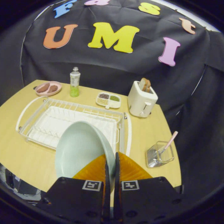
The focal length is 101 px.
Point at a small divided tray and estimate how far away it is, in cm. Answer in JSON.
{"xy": [108, 100], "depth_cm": 67.5}
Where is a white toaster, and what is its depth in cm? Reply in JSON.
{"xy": [142, 99], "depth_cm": 52.7}
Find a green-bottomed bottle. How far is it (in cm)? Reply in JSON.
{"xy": [74, 82], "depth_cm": 54.0}
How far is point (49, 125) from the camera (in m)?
0.399
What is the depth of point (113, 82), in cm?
78.7
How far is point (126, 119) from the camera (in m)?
0.577
